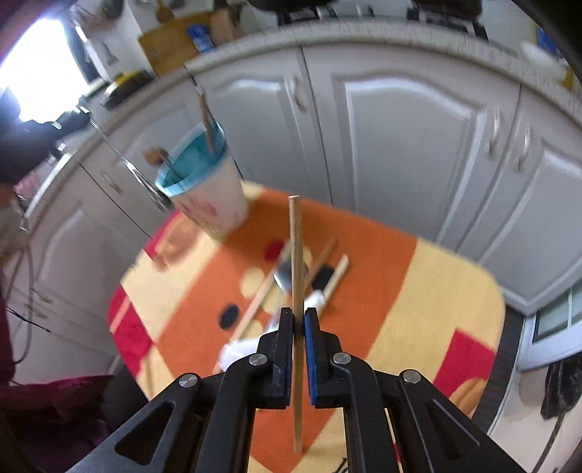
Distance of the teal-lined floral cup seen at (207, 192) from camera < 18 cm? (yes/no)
no
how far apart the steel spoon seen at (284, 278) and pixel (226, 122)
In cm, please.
69.9 cm
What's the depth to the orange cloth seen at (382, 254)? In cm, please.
26.7 cm
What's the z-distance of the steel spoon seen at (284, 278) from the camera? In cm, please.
26.8 cm
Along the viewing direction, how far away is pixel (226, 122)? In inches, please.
26.8 in
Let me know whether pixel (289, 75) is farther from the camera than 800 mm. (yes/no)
no
